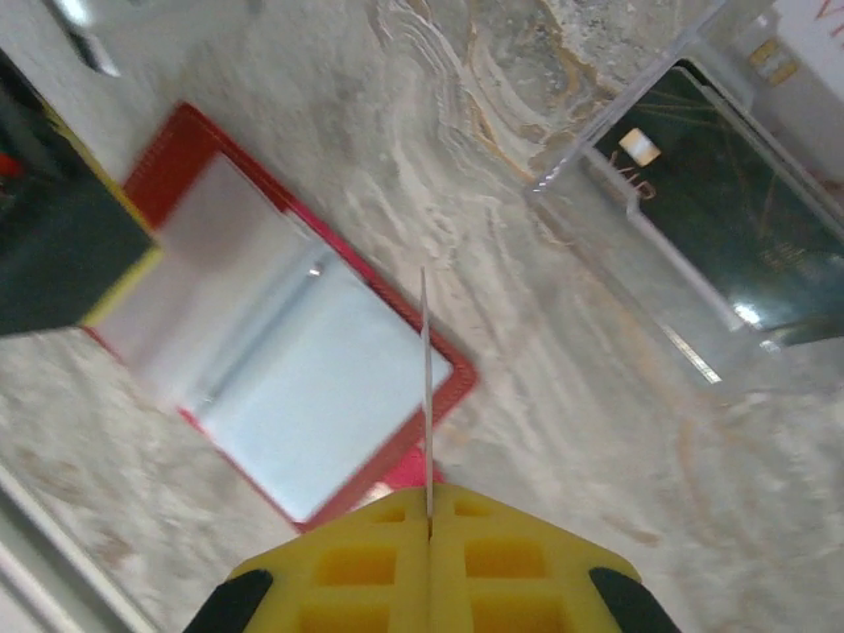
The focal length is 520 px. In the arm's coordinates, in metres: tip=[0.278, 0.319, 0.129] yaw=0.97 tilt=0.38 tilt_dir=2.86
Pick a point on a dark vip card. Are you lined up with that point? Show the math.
Dark vip card: at (731, 214)
Going straight down, the gripper lands at: (463, 384)
Offset right in the picture: about 0.081 m
Offset up in the picture: about 0.059 m
Picture right, in the arm's axes = (cos(yaw), sin(yaw)) = (cos(0.97), sin(0.97)) = (0.565, 0.825)
Picture up, in the arm's axes = (-sin(yaw), cos(yaw)) = (-0.825, 0.565)
Move = offset right * picture right + offset up * picture up = 0.081 * (0.565, 0.825) + 0.059 * (-0.825, 0.565) = (-0.003, 0.100) m
Target = tip + move = (0.278, 0.319) + (-0.003, 0.100) = (0.275, 0.419) m
Length of the move = sqrt((-0.003)^2 + 0.100^2) = 0.100 m
Lined up (within 0.02 m)? 0.100 >= 0.02, so no
